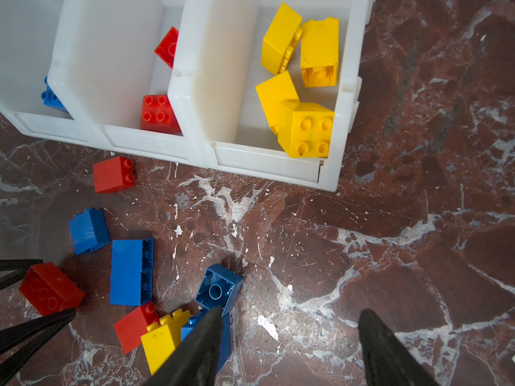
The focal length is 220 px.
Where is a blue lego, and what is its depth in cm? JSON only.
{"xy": [88, 224], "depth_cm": 24.6}
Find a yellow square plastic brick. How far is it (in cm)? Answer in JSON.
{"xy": [320, 35], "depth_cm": 18.4}
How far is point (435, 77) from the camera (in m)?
0.197
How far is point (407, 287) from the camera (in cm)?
19.0
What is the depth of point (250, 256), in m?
0.221
